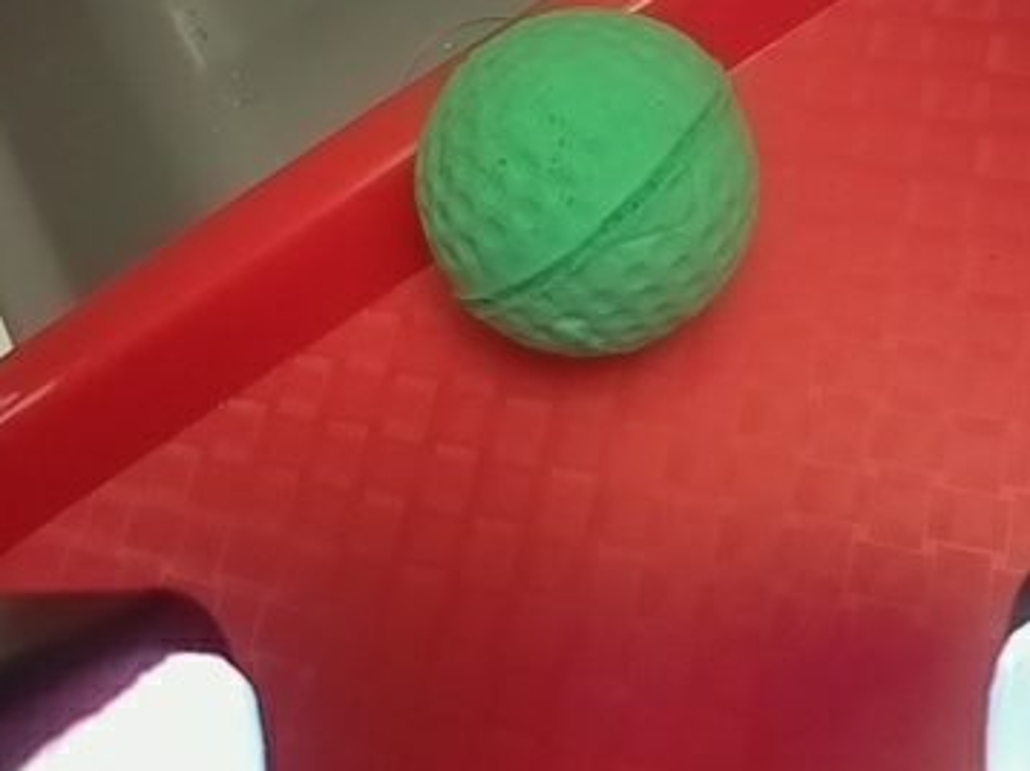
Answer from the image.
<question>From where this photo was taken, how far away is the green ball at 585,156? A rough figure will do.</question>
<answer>~11 centimetres.</answer>
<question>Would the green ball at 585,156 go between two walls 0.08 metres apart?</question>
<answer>Yes.</answer>
